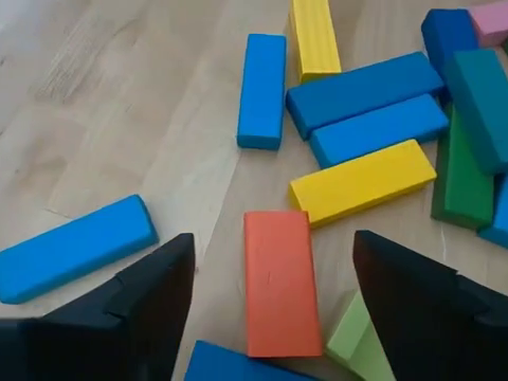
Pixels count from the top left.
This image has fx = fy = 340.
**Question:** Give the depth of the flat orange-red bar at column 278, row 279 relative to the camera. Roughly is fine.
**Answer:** Measured from the camera, the flat orange-red bar at column 278, row 279 is 142mm away.

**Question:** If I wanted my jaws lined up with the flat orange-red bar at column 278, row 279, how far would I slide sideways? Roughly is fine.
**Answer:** The lateral offset of the flat orange-red bar at column 278, row 279 from the gripper fingertips is 6mm to the right.

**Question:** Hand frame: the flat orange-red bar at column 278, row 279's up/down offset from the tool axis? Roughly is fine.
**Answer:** In the gripper's frame, the flat orange-red bar at column 278, row 279 sits relative to its pointing line, up or down, at 27mm down.

